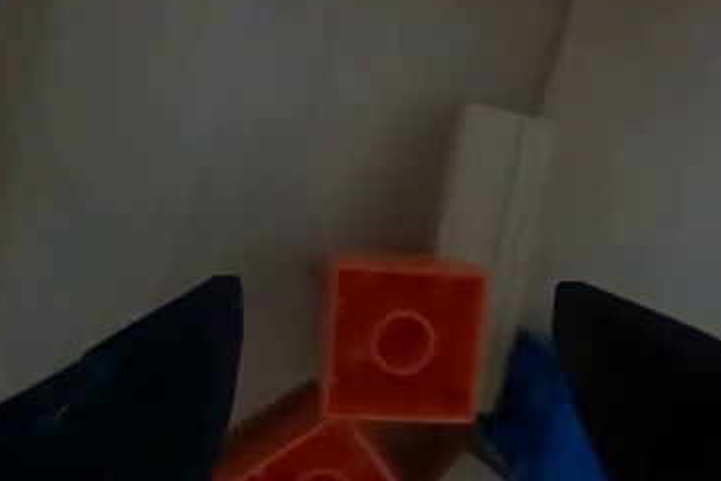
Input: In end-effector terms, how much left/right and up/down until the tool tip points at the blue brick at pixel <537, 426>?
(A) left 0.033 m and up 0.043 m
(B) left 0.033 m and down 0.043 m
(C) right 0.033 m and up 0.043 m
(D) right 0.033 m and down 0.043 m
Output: D
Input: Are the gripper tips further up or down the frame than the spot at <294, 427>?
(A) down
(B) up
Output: B
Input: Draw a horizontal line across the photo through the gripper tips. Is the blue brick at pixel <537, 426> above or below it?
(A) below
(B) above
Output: A
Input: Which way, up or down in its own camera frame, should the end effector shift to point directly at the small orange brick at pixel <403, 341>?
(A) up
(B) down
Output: B
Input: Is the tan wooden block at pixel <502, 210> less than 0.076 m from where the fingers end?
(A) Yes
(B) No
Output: A
